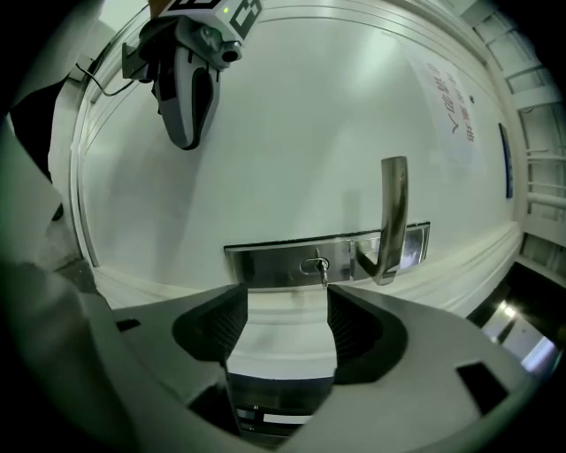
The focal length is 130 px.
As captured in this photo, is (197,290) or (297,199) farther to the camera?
(197,290)

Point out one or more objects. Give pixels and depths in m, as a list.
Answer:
- small metal key (321,267): 0.170 m
- lever handle (393,218): 0.102 m
- steel lock plate (292,263): 0.173 m
- white door (292,149): 0.156 m

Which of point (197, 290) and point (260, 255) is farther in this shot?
point (197, 290)

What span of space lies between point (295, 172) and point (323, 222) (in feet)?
0.239

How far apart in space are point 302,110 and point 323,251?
0.185 m

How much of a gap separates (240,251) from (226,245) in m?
0.026

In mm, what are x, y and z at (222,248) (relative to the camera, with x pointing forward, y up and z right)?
(189, -38, -94)

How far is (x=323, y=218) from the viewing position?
170mm

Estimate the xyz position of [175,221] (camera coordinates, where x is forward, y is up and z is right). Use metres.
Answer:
(0.185, 0.003, -0.181)

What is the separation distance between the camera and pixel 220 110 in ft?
0.472

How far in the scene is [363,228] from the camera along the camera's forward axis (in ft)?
0.552

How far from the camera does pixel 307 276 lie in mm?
175

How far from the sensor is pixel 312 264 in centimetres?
17.0

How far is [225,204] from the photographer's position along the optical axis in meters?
0.177

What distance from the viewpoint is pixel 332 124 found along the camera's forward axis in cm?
14.3

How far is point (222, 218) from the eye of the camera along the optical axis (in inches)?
7.13

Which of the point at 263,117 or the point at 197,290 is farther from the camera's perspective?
the point at 197,290

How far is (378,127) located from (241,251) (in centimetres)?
25.7
